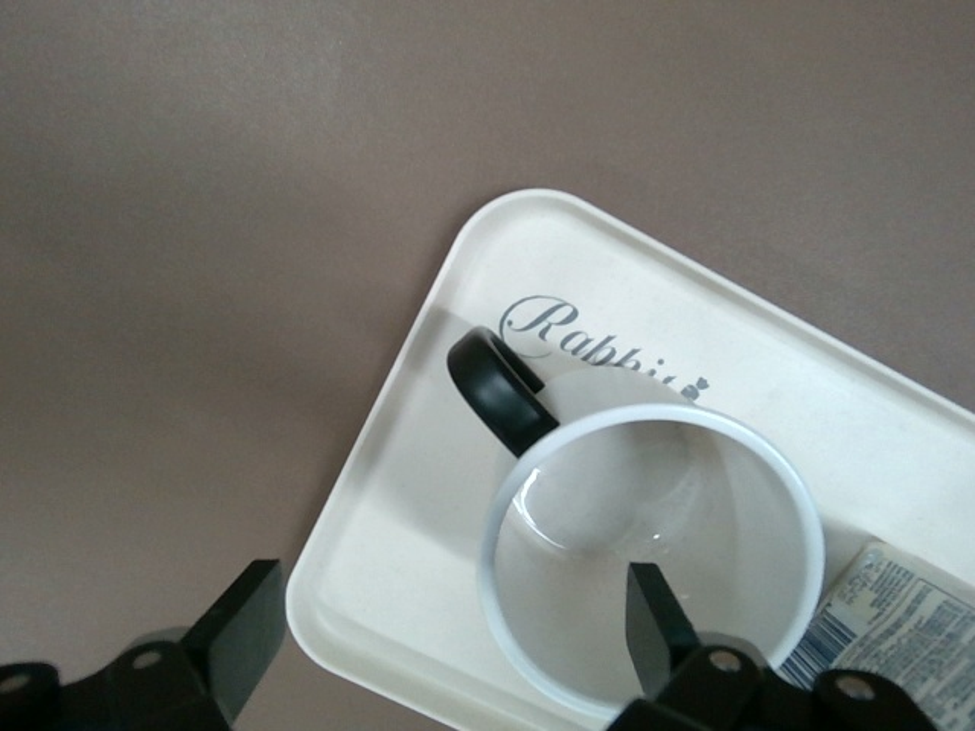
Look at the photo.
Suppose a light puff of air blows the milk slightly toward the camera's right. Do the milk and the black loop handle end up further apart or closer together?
further apart

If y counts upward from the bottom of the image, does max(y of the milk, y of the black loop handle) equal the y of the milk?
no

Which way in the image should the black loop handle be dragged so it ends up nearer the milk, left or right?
right

